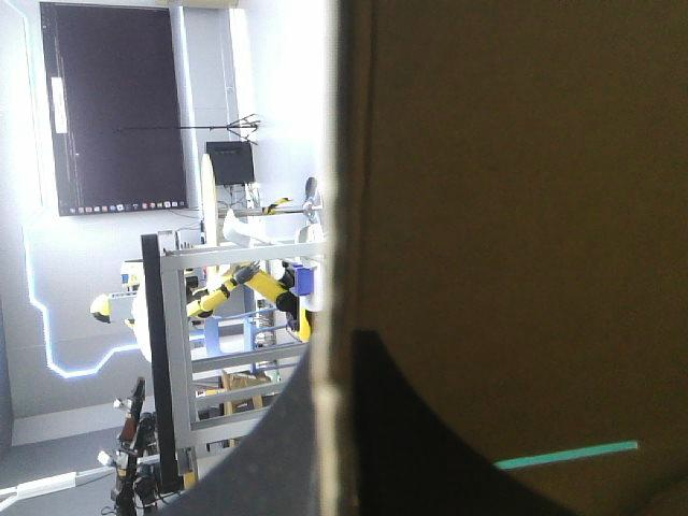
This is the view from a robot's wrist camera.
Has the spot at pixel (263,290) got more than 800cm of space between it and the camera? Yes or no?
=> no
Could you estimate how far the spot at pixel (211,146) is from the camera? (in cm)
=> 492cm
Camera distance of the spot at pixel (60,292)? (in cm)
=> 480cm
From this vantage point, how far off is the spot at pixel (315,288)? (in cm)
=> 232cm
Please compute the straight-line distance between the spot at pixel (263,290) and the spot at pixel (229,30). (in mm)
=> 2940mm
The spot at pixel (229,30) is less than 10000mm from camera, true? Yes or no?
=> yes
